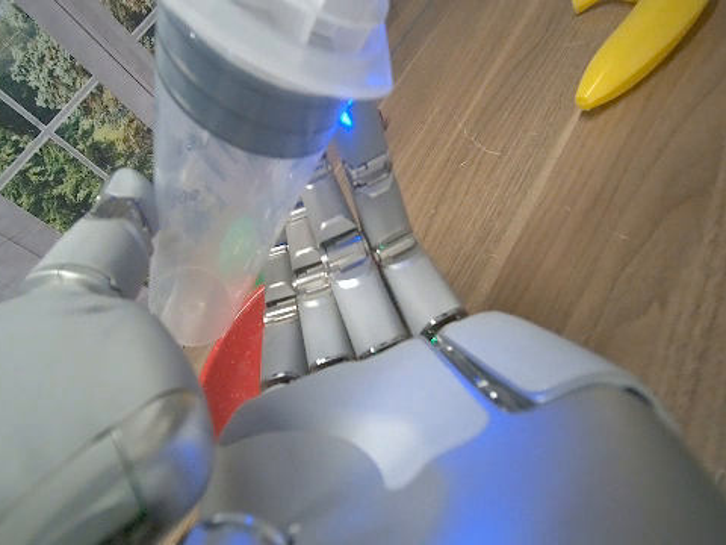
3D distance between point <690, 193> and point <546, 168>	3.2in
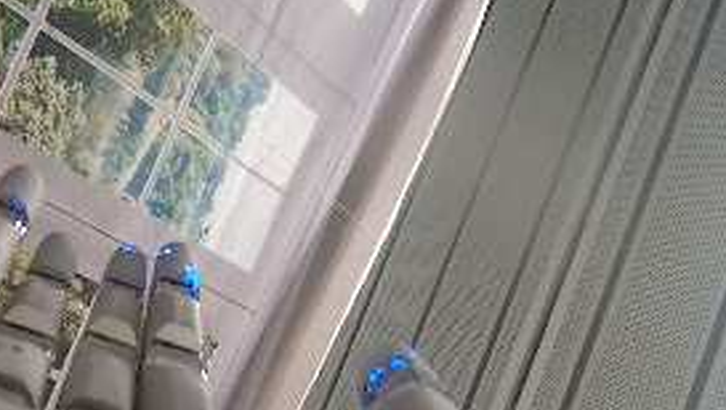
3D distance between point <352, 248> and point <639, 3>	46.8in
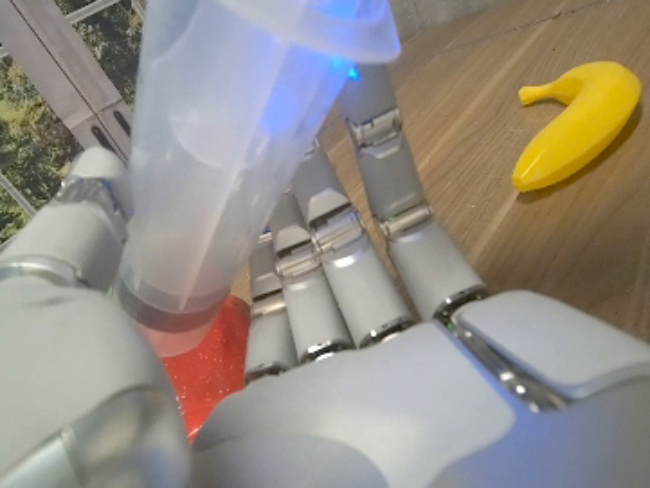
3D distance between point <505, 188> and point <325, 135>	14.3in
